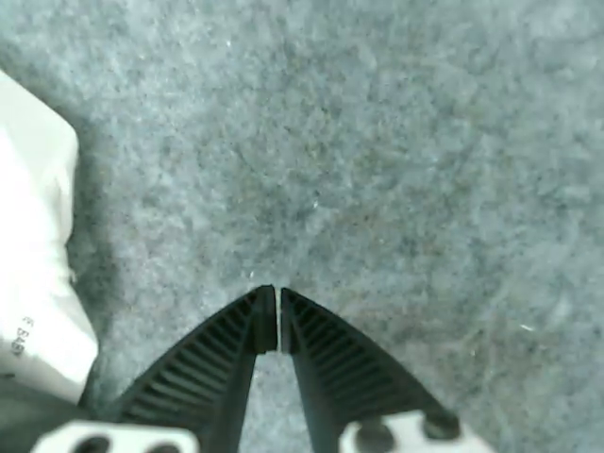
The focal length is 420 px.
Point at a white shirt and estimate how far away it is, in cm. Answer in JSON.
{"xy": [33, 274], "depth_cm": 11.0}
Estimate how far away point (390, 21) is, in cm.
11.5
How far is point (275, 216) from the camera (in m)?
0.126
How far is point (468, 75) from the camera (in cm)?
11.8
